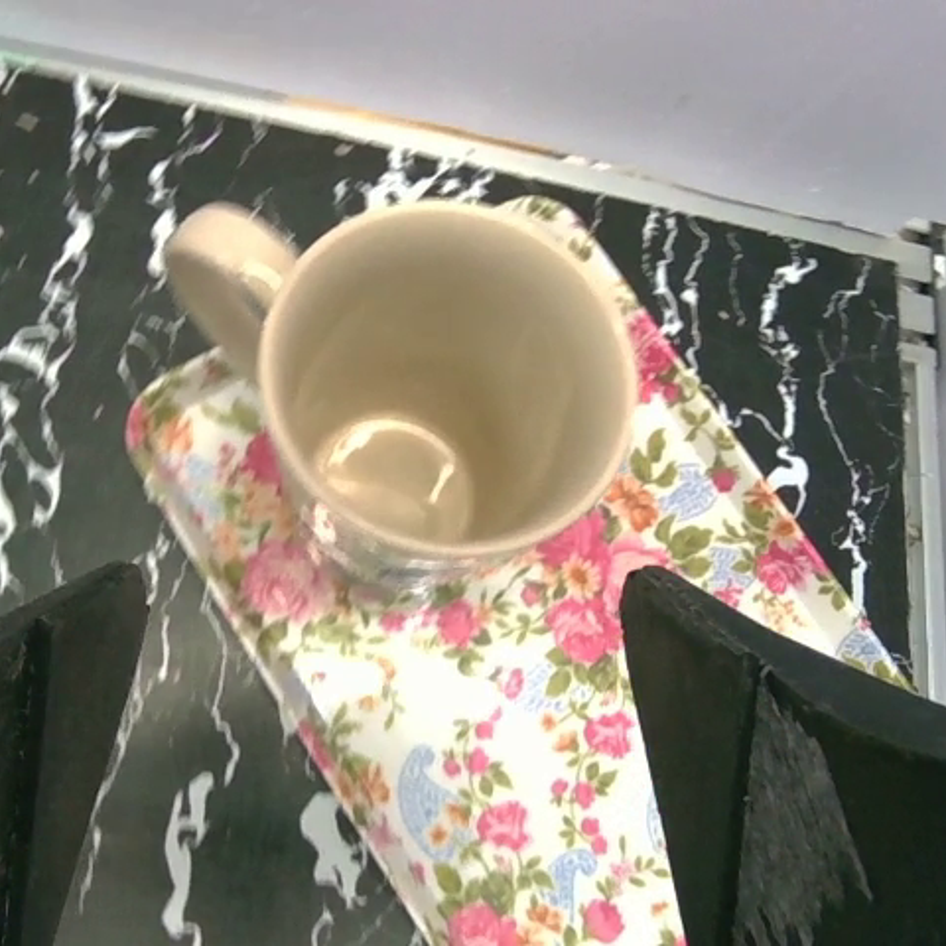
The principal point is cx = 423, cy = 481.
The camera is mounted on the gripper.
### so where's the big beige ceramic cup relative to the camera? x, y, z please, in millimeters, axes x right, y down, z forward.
(0, -46, 281)

